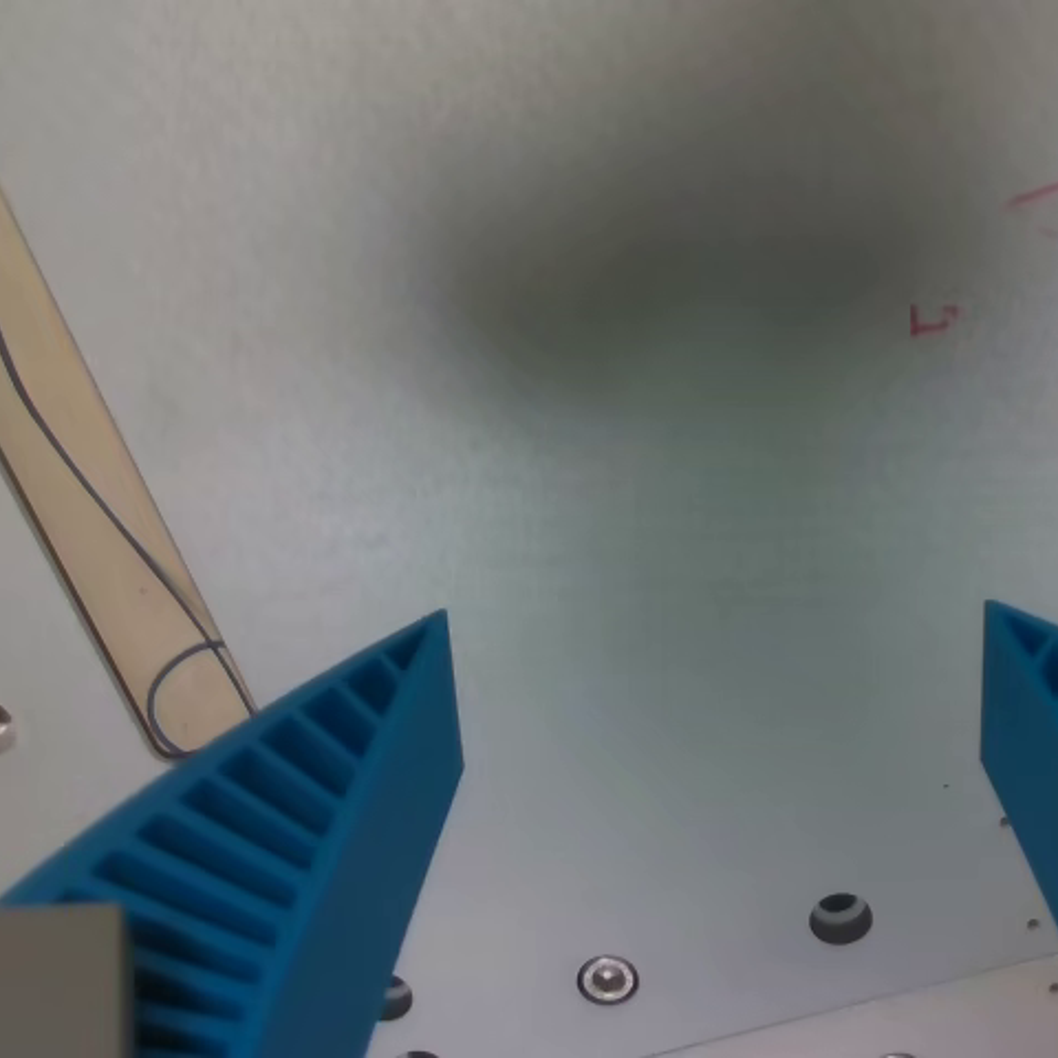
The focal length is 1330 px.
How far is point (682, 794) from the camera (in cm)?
37.8
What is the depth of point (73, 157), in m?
0.302
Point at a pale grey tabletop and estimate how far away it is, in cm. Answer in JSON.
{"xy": [721, 508], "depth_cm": 34.2}
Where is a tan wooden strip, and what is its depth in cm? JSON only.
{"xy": [95, 472], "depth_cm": 33.3}
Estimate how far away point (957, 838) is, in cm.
38.7
